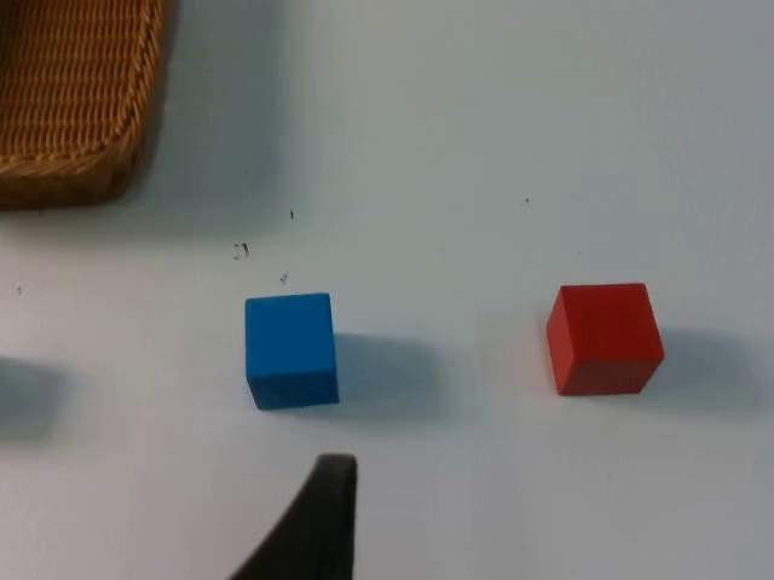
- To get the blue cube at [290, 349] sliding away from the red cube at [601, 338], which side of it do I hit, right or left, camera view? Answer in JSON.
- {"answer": "right"}
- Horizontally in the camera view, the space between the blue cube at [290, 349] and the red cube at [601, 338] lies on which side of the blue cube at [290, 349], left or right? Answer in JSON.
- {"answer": "right"}
